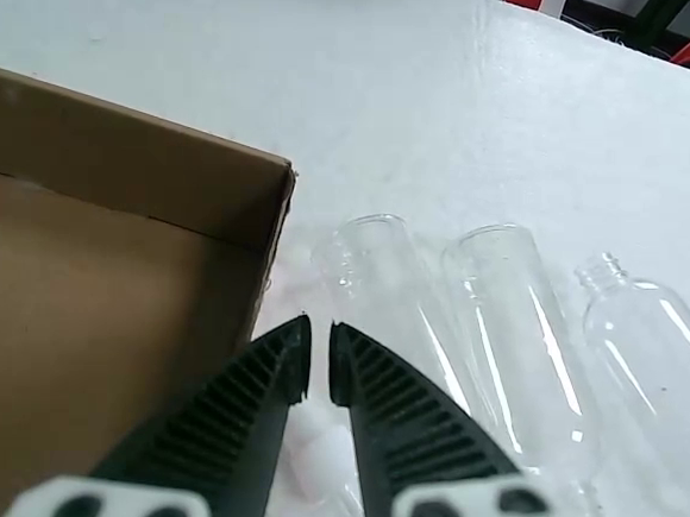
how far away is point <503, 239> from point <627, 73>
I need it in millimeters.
Somewhere around 235mm.
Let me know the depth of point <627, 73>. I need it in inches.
Its depth is about 16.2in.
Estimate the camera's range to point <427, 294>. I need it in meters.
The depth is 0.239m.
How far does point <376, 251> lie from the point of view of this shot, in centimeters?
About 24.5cm from the camera.
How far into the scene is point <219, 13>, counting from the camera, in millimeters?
Its depth is about 315mm.
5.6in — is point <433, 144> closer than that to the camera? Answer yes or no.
No
